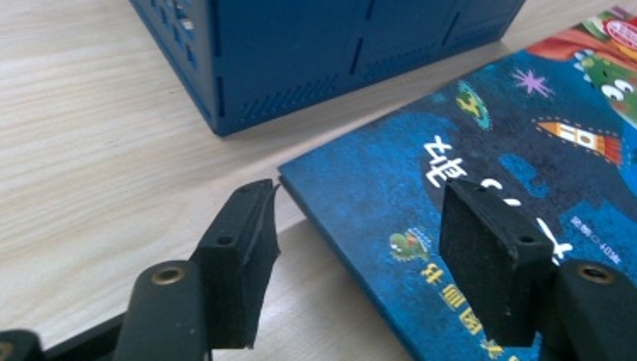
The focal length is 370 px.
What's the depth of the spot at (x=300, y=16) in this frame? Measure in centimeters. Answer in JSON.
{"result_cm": 16.5}
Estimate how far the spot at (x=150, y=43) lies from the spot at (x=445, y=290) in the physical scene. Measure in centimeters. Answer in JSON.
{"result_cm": 22.1}
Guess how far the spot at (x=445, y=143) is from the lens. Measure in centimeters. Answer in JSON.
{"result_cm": 16.9}
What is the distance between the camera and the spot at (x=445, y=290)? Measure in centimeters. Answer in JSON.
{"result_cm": 11.6}
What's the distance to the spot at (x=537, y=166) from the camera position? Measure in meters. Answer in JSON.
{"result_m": 0.171}
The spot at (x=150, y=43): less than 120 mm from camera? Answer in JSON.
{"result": false}
